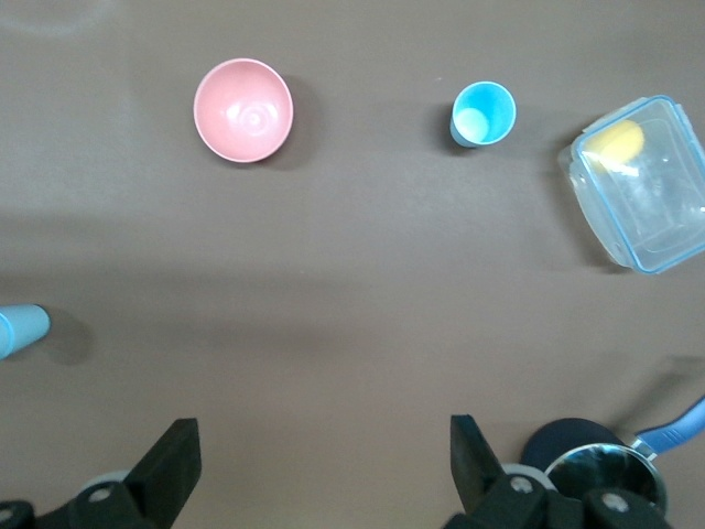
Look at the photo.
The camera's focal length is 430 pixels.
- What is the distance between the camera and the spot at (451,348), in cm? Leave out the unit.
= 63
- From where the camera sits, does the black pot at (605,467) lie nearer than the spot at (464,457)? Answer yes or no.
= no
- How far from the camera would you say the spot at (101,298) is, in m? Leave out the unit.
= 0.65
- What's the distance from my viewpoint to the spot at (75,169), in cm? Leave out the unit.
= 63
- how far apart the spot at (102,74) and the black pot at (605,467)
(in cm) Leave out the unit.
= 90
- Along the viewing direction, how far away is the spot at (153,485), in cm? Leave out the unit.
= 12
